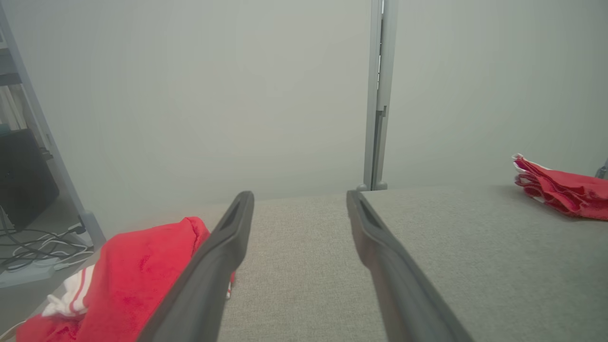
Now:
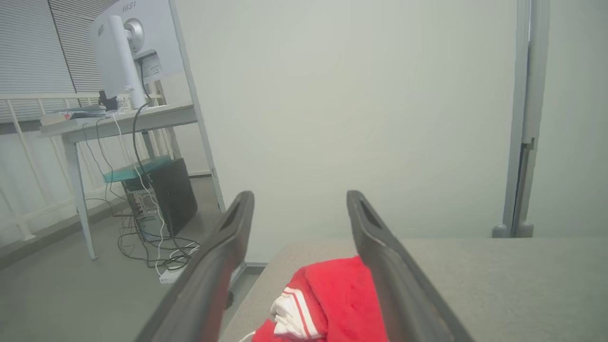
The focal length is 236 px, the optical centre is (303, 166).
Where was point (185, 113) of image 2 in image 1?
[1, 62]
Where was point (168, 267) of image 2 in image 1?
[8, 267]
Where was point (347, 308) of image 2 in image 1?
[138, 274]
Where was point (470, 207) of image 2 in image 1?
[336, 169]
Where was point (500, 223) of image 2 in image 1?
[361, 183]
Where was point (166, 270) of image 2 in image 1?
[4, 270]
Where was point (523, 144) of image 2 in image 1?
[378, 111]
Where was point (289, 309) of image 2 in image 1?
[70, 286]
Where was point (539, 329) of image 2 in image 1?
[344, 266]
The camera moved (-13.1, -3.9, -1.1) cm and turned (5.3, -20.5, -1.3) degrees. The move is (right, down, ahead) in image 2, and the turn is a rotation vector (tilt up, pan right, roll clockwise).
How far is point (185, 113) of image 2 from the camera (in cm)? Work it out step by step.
In image 1: (1, 62)
Lens distortion: too large to triangulate
Depth by eye: about 85.4 cm
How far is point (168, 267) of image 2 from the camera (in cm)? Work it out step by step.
In image 1: (8, 267)
Lens distortion: too large to triangulate
Depth by eye: about 121.0 cm
